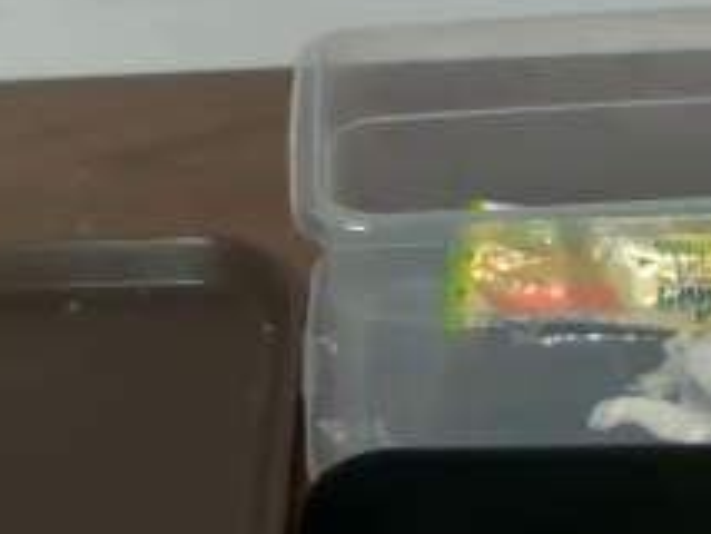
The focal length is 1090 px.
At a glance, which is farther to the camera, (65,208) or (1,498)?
(65,208)

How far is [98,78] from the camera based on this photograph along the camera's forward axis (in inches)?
24.23

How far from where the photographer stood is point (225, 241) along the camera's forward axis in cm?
43.2

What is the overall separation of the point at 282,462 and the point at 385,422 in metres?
0.036

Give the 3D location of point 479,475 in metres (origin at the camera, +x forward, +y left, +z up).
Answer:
(0.293, -0.033, -0.056)

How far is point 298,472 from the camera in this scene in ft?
1.132

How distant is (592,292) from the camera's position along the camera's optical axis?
30.6 centimetres

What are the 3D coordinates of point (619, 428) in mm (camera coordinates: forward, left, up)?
(336, -80, -49)

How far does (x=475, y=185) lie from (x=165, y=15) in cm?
27.6

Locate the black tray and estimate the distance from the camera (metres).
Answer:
(609, 512), 0.296 metres

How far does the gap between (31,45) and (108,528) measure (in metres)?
0.368

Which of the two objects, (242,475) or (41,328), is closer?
(242,475)

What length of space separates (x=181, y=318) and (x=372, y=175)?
94mm

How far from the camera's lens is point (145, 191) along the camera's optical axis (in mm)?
505

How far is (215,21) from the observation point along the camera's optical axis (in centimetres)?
60.2

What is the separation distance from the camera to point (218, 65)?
24.27 inches

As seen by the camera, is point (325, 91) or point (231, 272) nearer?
point (325, 91)

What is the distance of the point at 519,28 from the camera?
0.374m

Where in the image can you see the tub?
(372, 128)
